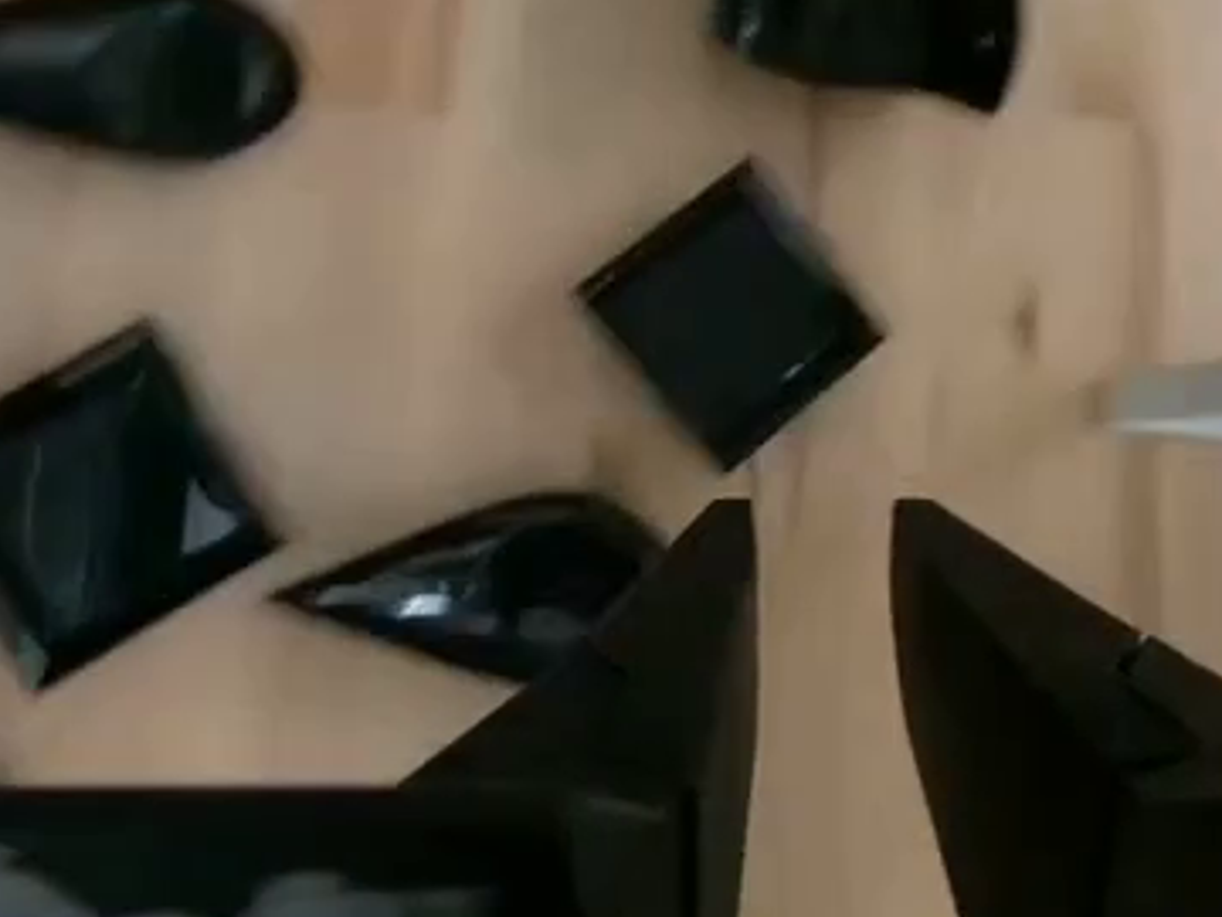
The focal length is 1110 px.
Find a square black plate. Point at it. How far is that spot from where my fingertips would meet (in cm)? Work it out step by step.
Where the fingertips would meet: pixel (853, 558), depth ≈ 10.9 cm
Square black plate: pixel (83, 500), depth ≈ 25.2 cm
Forward = object depth - fingertip depth = 25.2 - 10.9 = 14.3 cm
Right of the fingertips ≈ -16.2 cm
Down from the fingertips ≈ 1.2 cm
Straight-line distance = sqrt(forward^2 + right^2 + down^2) = sqrt(14.3^2 + (-16.2)^2 + 1.2^2) = 21.6 cm
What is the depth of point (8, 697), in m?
0.253
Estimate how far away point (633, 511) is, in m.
0.296
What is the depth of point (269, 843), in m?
0.035
